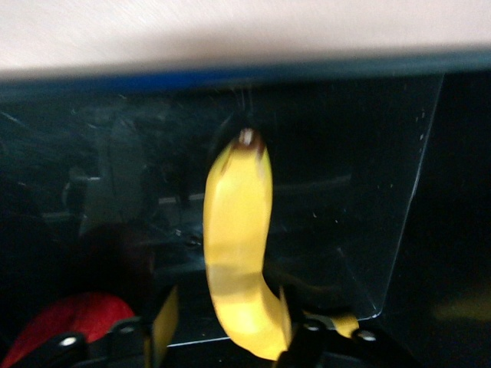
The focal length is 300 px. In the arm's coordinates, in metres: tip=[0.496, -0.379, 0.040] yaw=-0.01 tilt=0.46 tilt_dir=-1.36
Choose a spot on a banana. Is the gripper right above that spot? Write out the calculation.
Banana: pixel (238, 246)
Where the gripper would land: (227, 276)
Offset right in the picture ≈ 0.007 m
Offset up in the picture ≈ 0.022 m
Picture right, in the arm's axes = (cos(yaw), sin(yaw)) = (cos(-0.01), sin(-0.01)) = (1.000, -0.010)
Picture up, in the arm's axes = (-sin(yaw), cos(yaw)) = (0.010, 1.000)
Move = offset right · picture right + offset up · picture up = 0.007 · (1.000, -0.010) + 0.022 · (0.010, 1.000) = (0.007, 0.022) m
Goal = tip + move = (0.496, -0.379) + (0.007, 0.022) = (0.503, -0.357) m
Distance to move = √(0.007² + 0.022²) = 0.023 m
Lined up (within 0.02 m)? 0.023 ≥ 0.02, so no
